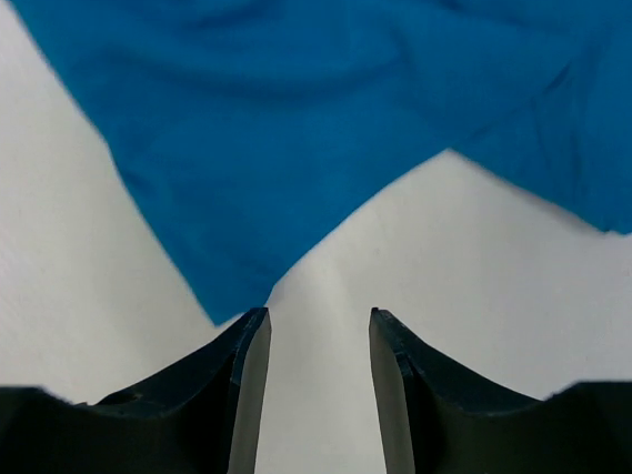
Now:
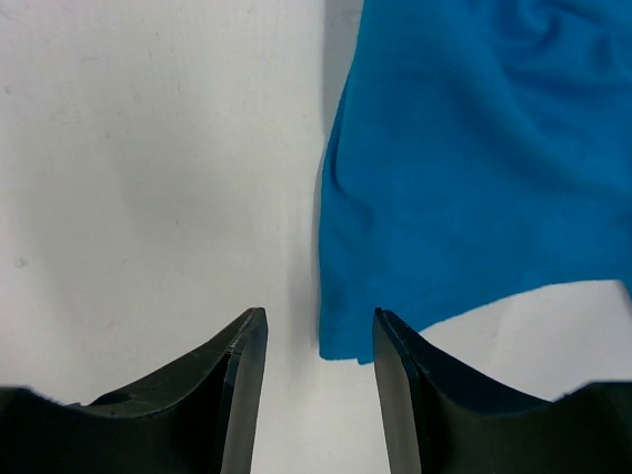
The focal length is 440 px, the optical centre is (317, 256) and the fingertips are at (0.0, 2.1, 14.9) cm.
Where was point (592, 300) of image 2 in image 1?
[447, 181]
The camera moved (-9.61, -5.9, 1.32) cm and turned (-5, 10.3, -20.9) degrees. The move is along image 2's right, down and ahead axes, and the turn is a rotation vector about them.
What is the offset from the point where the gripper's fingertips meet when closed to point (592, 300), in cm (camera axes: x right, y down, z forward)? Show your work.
In image 1: (447, 181)
Lens distortion: small
Corrected for the turn = (447, 181) rotated by (5, -10.3, 20.9) degrees = (392, 182)
Shift in x = 392 - 592 = -200 px
Pixels from centre = 392 - 317 = 75 px
Depth = (focal length · move right - pixels from centre · move ahead) / shift = (440 · (-9.61) - 75 · 1.32) / (-200) = (-4228.4 - 99) / (-200) = -4327.4 / (-200) = 21.6 cm
Right of the camera ≈ 13.7 cm
Down from the camera ≈ 2.2 cm
From the fingertips = (right, down, depth) - fingertips = (13.7, 2.2, 21.6) - (0.0, 2.1, 14.9) = (13.7, 0.1, 6.7) cm
Between the fingers? no
